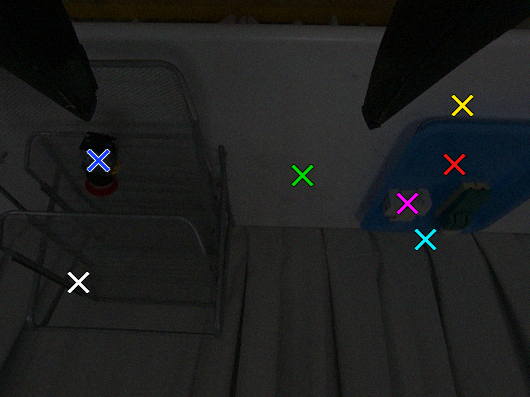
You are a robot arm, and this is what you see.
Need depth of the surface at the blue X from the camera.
About 14.4 inches from the camera.
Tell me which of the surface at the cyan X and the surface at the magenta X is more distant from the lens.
The more distant is the surface at the cyan X.
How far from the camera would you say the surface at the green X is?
That's 22.7 inches.
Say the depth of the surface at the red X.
Its depth is about 21.2 inches.
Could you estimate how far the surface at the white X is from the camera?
Its depth is about 25.7 inches.
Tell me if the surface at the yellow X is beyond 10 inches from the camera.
Yes
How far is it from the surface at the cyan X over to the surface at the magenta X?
Around 7.7 inches.
